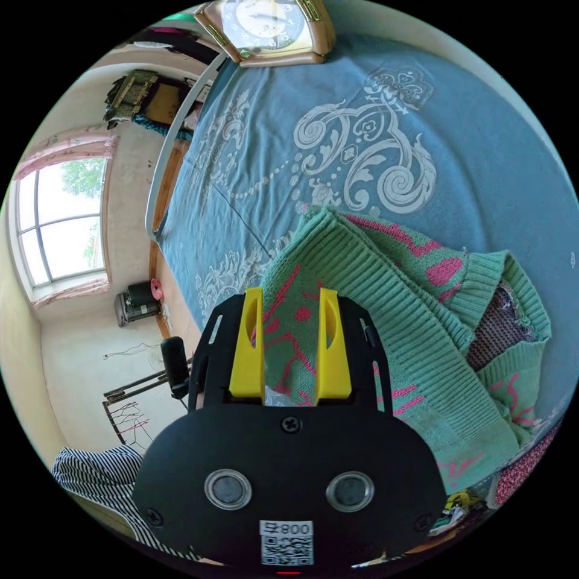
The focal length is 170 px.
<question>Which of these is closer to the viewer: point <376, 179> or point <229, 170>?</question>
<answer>point <376, 179></answer>
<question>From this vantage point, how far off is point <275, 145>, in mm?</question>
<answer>320</answer>
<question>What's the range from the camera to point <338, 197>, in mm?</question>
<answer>277</answer>
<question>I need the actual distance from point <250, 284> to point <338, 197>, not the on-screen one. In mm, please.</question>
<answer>305</answer>
